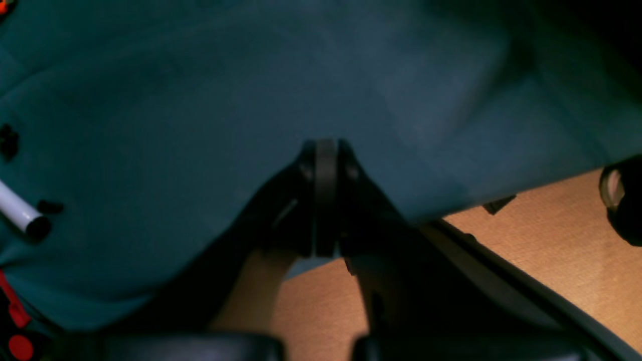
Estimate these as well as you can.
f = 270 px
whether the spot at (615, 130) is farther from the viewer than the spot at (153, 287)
nope

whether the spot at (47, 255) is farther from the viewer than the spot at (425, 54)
yep

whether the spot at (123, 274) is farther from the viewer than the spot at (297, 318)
nope

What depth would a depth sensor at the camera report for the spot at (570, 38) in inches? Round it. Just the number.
6

